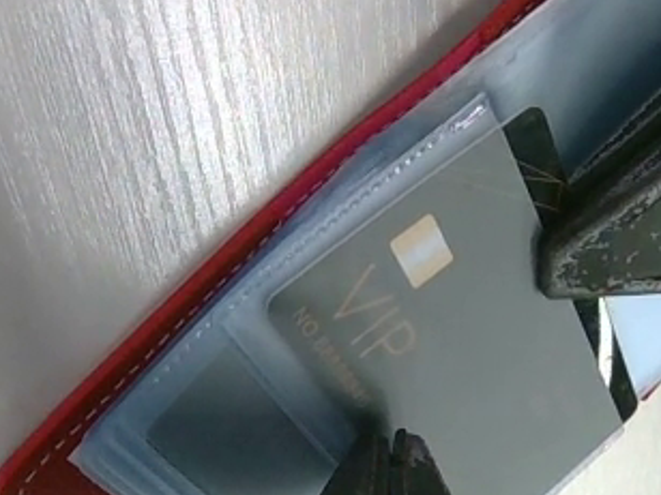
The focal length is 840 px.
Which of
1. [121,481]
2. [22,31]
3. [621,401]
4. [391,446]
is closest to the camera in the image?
[22,31]

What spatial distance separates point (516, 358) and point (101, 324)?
0.252ft

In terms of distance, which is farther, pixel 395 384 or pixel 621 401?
pixel 621 401

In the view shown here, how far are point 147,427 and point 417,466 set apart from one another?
0.041 metres

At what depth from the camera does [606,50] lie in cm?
15.2

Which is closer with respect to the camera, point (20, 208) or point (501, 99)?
point (20, 208)

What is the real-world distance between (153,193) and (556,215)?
71 millimetres

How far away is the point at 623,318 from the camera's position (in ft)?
0.565

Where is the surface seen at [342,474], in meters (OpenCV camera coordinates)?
(0.002, 0.033, 0.118)

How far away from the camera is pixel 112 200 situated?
4.64 inches

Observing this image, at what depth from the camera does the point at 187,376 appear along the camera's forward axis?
0.414 feet

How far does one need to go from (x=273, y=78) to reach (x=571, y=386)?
3.45 inches

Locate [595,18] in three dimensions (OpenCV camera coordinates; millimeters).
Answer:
(46, -40, 149)

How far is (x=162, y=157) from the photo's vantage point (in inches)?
4.72

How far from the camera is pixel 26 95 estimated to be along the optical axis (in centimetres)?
10.8

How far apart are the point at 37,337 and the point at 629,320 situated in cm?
11.9

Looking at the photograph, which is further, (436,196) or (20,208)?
(436,196)

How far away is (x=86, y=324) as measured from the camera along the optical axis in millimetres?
121

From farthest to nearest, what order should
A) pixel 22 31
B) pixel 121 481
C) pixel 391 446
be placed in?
pixel 391 446 > pixel 121 481 > pixel 22 31

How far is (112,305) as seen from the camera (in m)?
0.122

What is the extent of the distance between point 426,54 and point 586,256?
0.044 m

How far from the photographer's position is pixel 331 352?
137 mm

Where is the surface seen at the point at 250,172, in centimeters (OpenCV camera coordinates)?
(-1.2, -1.1, 12.8)
